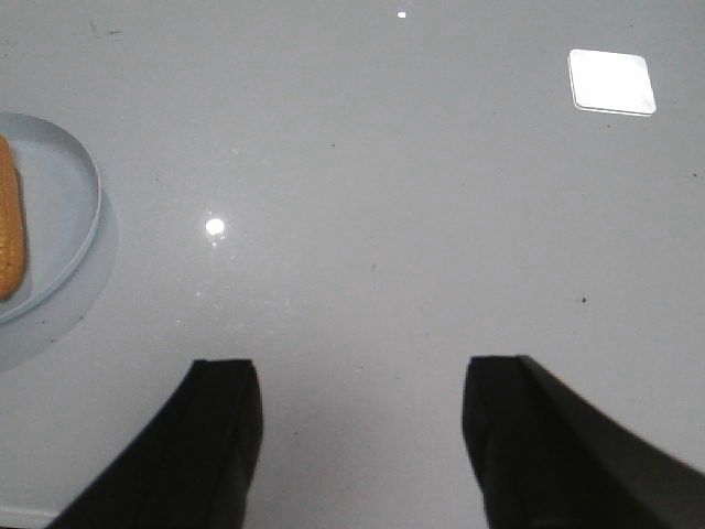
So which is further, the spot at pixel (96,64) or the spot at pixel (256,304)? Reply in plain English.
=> Between the spot at pixel (256,304) and the spot at pixel (96,64), the one that lies farther from the camera is the spot at pixel (96,64).
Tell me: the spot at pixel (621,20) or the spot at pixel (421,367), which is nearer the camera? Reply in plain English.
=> Out of the spot at pixel (621,20) and the spot at pixel (421,367), closest to the camera is the spot at pixel (421,367).
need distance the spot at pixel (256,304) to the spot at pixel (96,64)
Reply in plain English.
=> A straight line from the spot at pixel (256,304) to the spot at pixel (96,64) would be 274 millimeters long.
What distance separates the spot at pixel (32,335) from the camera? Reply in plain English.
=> Along the camera's viewing axis, the spot at pixel (32,335) is 354 millimeters out.
